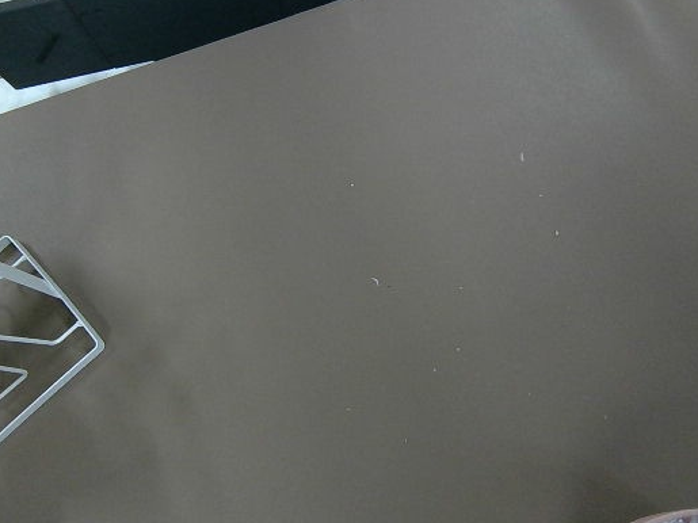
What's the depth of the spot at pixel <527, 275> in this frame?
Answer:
About 0.519 meters.
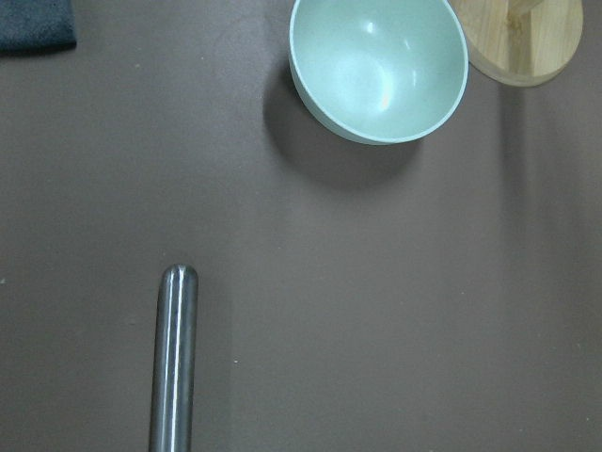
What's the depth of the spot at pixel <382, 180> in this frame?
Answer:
About 0.350 meters.
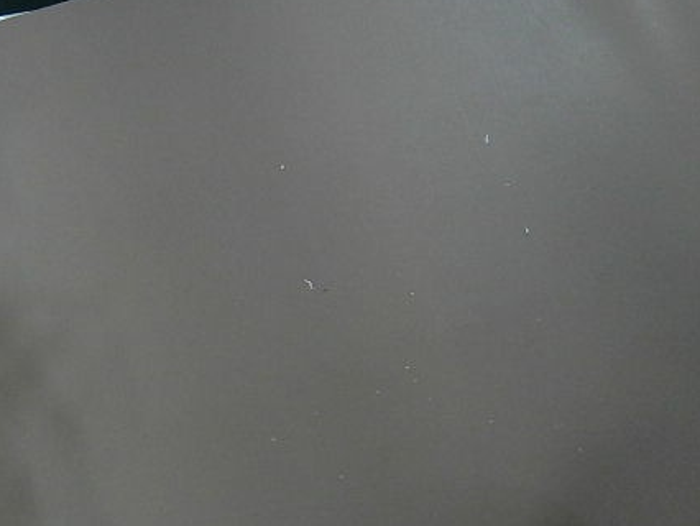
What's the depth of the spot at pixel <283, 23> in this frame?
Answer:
About 0.562 meters.
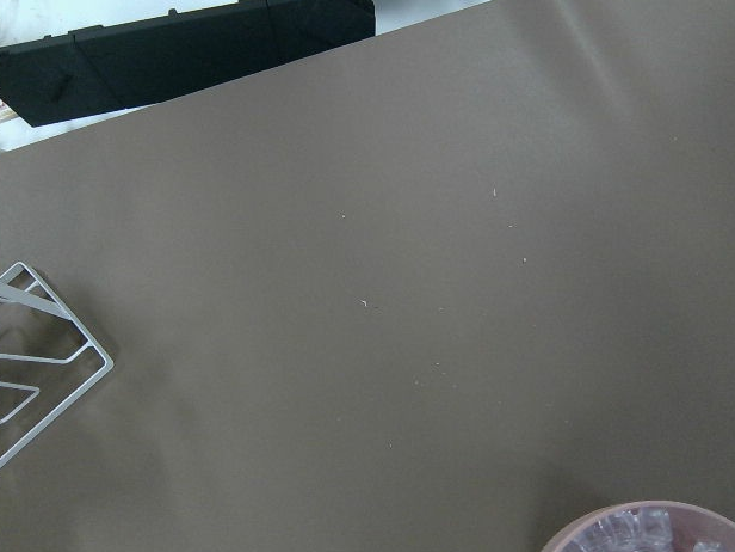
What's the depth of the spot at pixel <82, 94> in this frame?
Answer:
About 0.590 meters.
